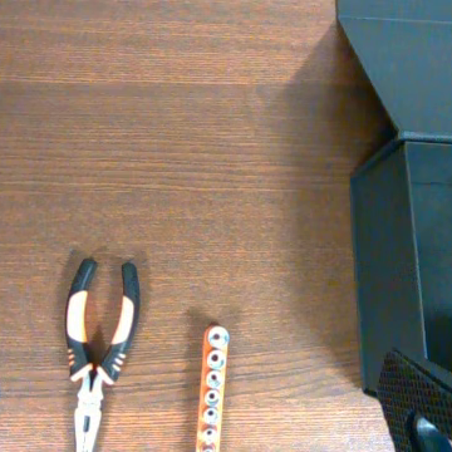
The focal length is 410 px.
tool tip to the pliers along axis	0.150 metres
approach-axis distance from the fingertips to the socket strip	0.171 metres
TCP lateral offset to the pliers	left 0.065 metres
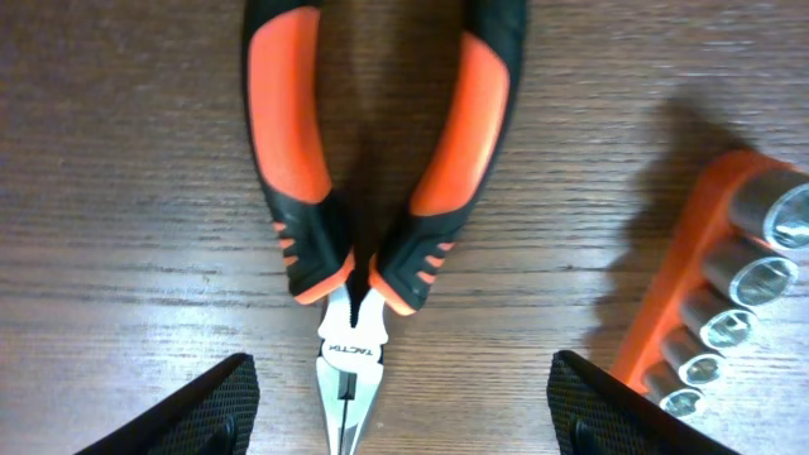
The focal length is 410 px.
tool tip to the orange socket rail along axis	0.017 metres
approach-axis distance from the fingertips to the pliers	0.011 metres
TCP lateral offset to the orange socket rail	right 0.072 metres
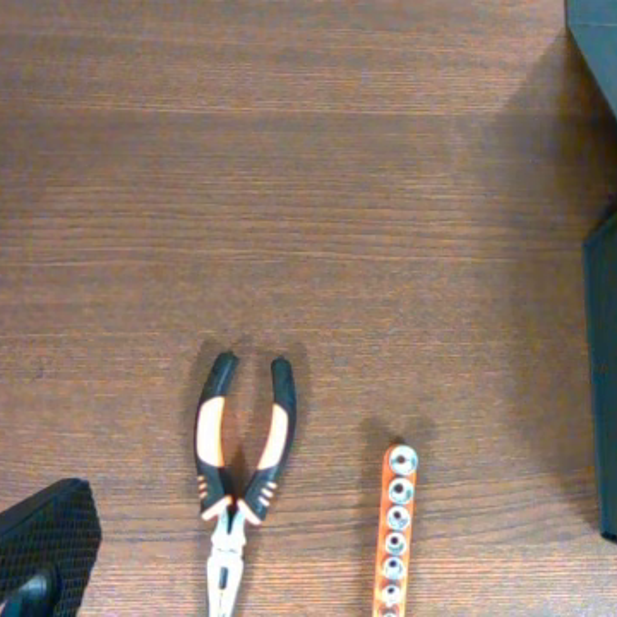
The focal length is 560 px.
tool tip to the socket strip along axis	0.171 metres
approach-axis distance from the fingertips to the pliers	0.152 metres
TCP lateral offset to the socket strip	right 0.022 metres
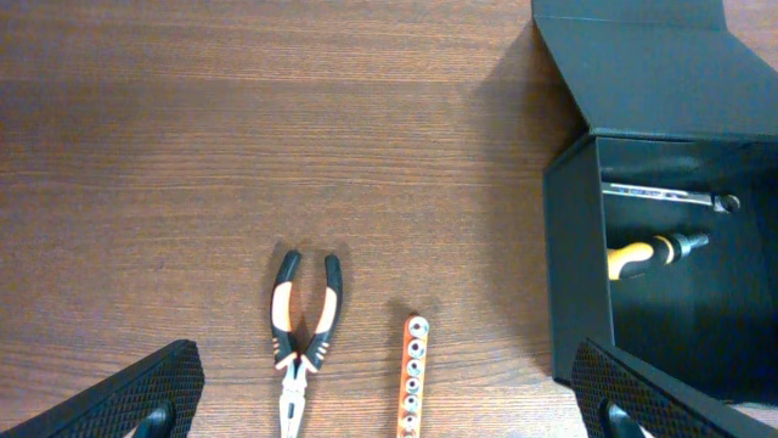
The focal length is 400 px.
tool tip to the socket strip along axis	0.170 metres
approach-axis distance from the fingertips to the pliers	0.152 metres
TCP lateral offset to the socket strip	right 0.022 metres
